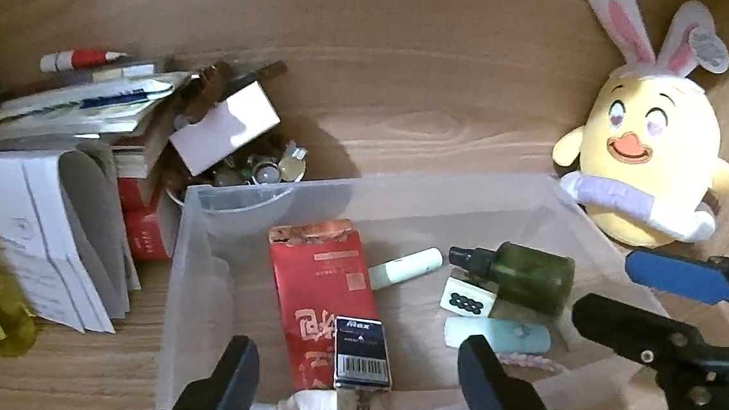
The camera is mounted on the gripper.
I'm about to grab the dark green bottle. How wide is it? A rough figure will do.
4 centimeters
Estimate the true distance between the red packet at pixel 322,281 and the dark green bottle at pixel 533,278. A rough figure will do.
13 centimeters
